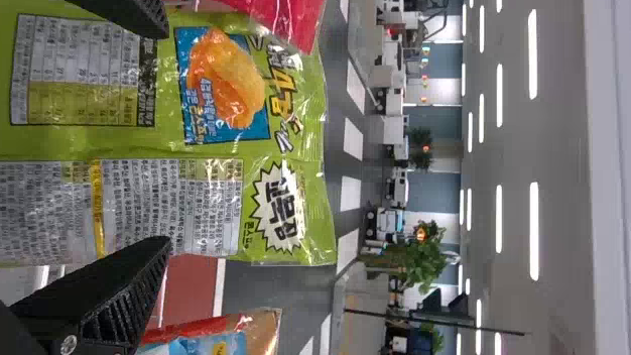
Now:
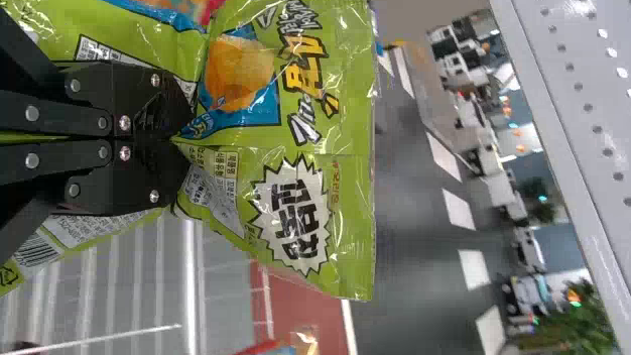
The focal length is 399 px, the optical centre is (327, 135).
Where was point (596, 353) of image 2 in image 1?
[422, 278]
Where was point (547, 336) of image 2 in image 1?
[390, 259]
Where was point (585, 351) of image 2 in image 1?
[414, 275]
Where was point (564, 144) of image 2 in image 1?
[613, 164]
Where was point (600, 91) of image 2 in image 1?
out of view
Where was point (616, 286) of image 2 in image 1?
[616, 345]
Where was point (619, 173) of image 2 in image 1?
out of view
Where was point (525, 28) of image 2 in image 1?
out of view
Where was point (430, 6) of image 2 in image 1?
out of view
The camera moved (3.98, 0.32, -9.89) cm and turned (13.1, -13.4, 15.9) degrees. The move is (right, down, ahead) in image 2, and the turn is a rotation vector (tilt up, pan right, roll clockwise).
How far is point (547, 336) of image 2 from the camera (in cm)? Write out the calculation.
Same point in image 1: (390, 259)
Lens distortion: small
Without the rotation = (390, 259) rotated by (-13.1, 13.4, -15.9) degrees = (556, 342)
Parallax in x = 556 − 547 = 9 px, too small to triangulate
Depth ≈ 536.5 cm
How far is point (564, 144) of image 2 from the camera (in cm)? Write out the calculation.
Same point in image 1: (613, 164)
Lens distortion: small
Without the rotation = (613, 164) rotated by (-13.1, 13.4, -15.9) degrees = (806, 158)
Parallax in x = 806 − 564 = 242 px
Pixels from centre = 806 − 327 = 479 px
Depth = (focal length × move right − pixels from centre × move ahead) / parallax = (399 × 3.98 − 479 × (-9.89)) / 242 = (1588.02 − (-4737.31)) / 242 = 6325.33 / 242 = 26.1 cm
